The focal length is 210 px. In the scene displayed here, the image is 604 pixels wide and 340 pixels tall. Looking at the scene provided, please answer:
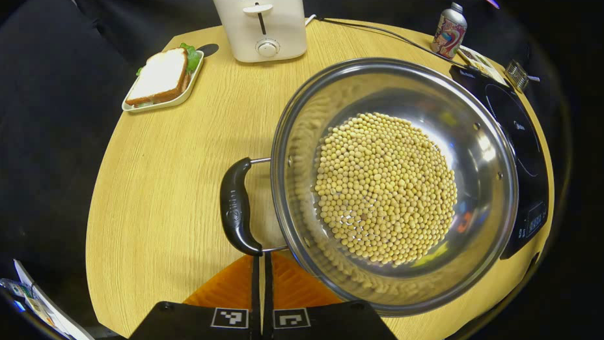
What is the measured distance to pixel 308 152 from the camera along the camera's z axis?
0.676ft

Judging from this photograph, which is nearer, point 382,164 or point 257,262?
point 257,262

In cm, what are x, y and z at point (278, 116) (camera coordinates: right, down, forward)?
(-2.8, -7.8, 25.6)

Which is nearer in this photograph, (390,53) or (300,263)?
(300,263)

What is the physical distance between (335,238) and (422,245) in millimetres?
99

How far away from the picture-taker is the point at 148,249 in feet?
0.59

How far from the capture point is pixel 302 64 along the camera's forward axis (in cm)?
30.2

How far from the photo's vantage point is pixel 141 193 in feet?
0.68

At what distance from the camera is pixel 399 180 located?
0.21 m

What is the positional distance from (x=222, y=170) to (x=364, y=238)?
0.566ft

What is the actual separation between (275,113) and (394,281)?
25.7cm

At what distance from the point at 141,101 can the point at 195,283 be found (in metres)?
0.30

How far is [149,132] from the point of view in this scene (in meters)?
0.24

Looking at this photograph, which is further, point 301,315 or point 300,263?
point 300,263

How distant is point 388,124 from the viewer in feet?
0.78

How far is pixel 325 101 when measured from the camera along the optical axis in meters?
0.20

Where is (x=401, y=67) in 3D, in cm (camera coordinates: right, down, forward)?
(11.7, -12.7, 18.9)
